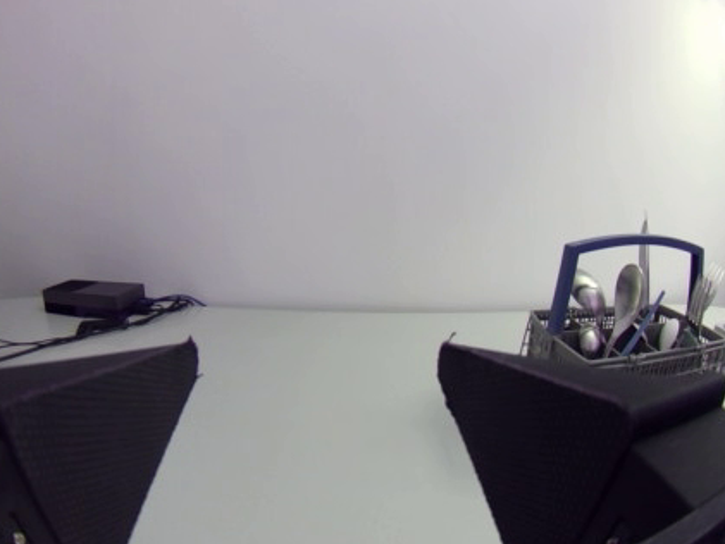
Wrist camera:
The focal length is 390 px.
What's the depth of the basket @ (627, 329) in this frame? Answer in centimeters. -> 32.6 centimeters.
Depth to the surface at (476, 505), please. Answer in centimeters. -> 28.6 centimeters.
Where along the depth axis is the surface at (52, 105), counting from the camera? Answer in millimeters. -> 724 millimeters.
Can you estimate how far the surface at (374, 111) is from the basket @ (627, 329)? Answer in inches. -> 24.0 inches.
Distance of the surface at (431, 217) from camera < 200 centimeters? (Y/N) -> Y.
